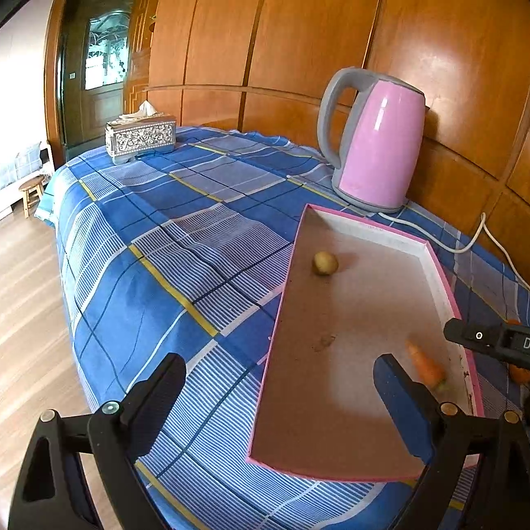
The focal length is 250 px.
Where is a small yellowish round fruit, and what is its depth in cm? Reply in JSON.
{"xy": [325, 263], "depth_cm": 24.5}
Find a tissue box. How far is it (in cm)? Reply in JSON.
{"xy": [130, 137], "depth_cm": 41.0}
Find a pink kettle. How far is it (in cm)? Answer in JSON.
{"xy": [374, 164], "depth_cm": 34.8}
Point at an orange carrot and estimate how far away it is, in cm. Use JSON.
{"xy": [431, 374], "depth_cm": 17.6}
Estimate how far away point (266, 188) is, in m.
0.403
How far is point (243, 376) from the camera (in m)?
0.172
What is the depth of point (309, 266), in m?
0.265
